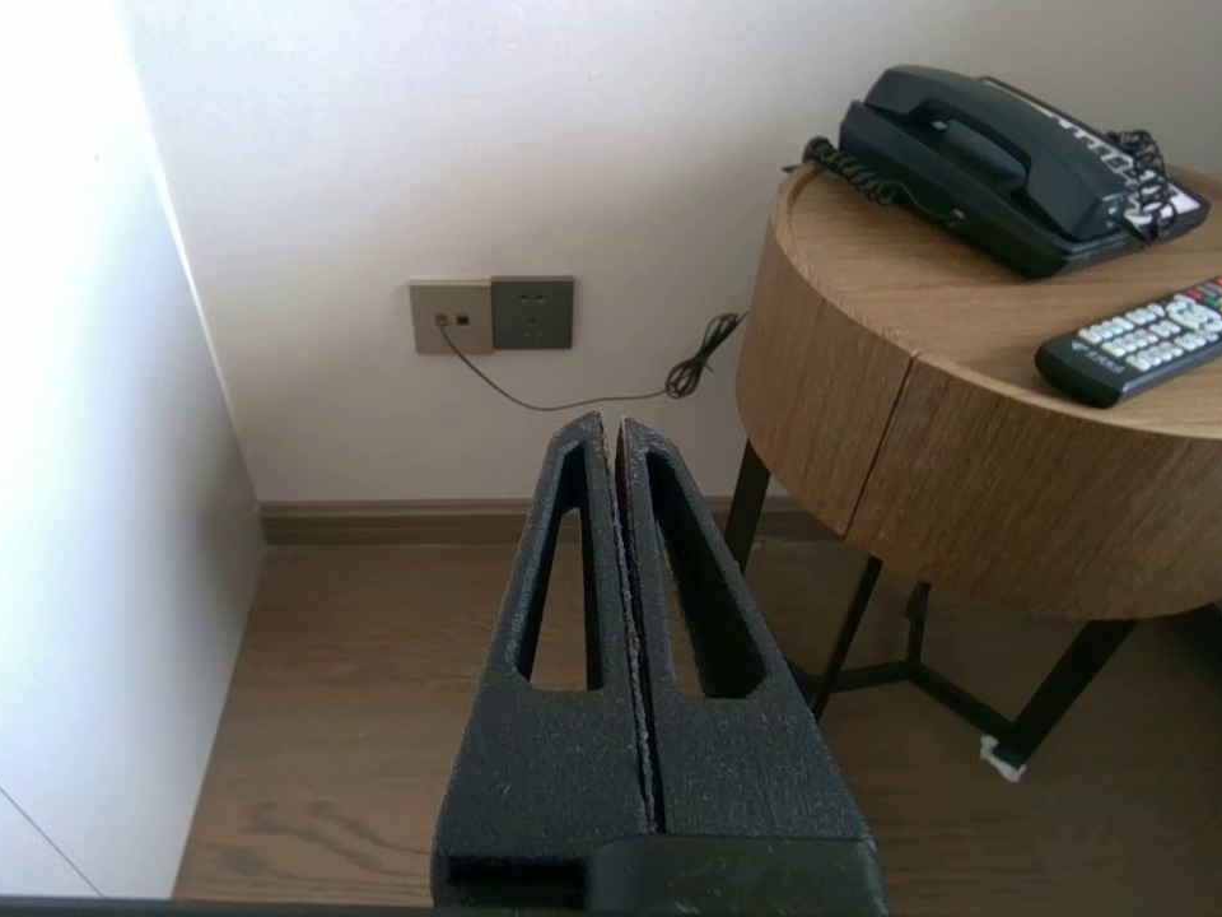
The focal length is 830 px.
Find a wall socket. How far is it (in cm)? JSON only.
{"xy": [448, 301], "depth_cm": 90.8}
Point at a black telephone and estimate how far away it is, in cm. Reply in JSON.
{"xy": [1059, 195], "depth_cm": 52.3}
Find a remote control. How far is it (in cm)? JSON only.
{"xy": [1105, 361], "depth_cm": 44.3}
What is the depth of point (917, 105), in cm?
59.8
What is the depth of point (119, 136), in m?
0.73
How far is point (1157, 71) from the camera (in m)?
0.75
